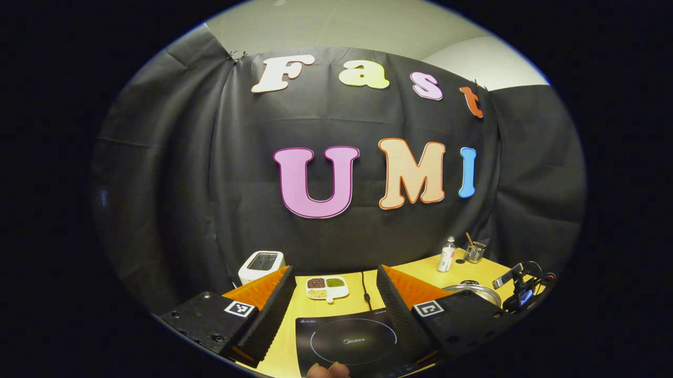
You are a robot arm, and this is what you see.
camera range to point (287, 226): 65 cm
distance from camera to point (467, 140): 62 cm
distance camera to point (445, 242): 69 cm
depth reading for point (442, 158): 62 cm
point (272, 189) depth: 63 cm
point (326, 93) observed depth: 58 cm
